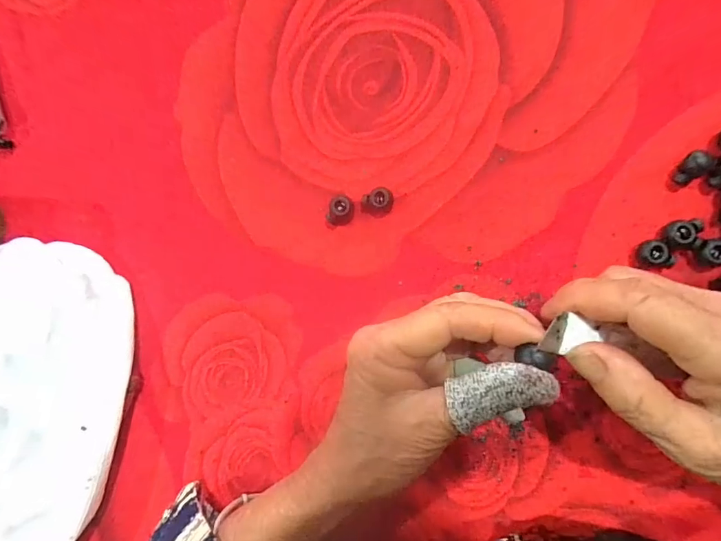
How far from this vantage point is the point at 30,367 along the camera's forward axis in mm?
267

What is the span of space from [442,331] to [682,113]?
0.19 meters

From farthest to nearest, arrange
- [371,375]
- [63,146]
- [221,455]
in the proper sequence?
[63,146] → [221,455] → [371,375]

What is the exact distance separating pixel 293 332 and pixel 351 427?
0.317ft

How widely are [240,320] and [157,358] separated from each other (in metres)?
0.07

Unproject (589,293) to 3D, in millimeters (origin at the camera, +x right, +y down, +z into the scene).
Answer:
(95, 10, 162)

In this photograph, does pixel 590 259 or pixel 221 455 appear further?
pixel 221 455

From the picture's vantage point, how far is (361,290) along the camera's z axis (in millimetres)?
262

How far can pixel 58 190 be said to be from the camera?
303 millimetres

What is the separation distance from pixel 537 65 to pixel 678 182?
10.4 cm

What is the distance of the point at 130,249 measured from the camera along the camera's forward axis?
291 mm

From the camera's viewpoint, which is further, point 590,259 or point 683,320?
point 590,259

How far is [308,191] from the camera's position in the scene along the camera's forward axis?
0.879ft

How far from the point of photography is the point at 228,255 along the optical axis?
278mm

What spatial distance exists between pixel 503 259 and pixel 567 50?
129mm

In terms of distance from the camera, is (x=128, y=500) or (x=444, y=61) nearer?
(x=444, y=61)

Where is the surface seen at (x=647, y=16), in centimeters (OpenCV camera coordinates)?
(16.5, -14.6, 22.3)

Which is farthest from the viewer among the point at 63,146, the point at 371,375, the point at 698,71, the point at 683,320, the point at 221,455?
the point at 63,146

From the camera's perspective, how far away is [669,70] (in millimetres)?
221

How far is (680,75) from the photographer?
220 millimetres

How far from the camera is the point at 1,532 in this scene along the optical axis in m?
0.27

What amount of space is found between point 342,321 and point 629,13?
0.25 meters

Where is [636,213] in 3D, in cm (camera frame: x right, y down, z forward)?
(15.9, -3.3, 22.4)
